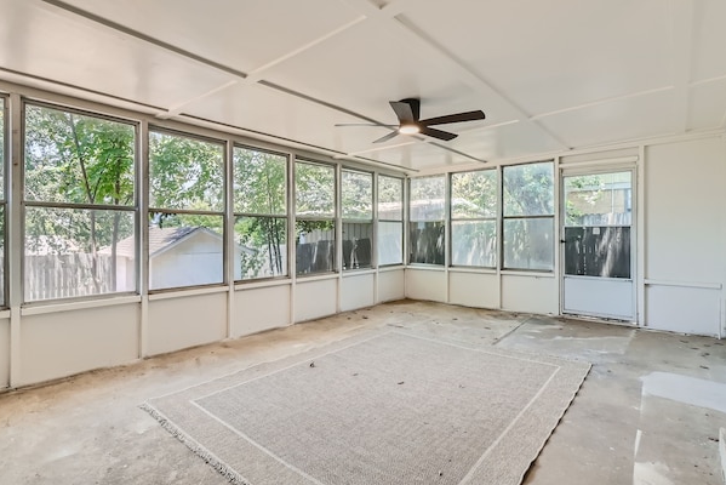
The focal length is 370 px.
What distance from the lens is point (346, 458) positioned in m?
2.29

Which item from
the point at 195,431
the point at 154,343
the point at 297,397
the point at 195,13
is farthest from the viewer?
the point at 154,343

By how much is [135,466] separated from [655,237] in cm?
638

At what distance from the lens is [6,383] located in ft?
10.6

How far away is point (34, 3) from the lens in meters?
2.08

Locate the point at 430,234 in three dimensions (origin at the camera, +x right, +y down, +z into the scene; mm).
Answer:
(1393, -163, 7605)

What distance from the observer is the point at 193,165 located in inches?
178

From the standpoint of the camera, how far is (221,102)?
3.64m

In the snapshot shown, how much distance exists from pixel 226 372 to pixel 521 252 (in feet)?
16.7

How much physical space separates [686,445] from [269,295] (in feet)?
14.9

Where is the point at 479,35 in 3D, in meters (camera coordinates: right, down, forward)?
(0.77, -1.37, 2.44)

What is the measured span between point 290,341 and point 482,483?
10.3 ft

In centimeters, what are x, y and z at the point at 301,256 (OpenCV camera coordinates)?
(-97, 22, 583)

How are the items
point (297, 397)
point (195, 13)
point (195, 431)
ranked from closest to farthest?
point (195, 13)
point (195, 431)
point (297, 397)

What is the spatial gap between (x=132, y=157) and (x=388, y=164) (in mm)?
4193

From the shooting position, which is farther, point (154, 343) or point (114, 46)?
point (154, 343)

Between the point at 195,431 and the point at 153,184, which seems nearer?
the point at 195,431

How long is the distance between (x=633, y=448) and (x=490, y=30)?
2839mm

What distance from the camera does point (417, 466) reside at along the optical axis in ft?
7.31

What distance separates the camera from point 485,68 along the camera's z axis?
9.58 feet

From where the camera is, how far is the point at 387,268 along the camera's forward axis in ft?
24.5

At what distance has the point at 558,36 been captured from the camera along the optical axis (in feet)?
8.04
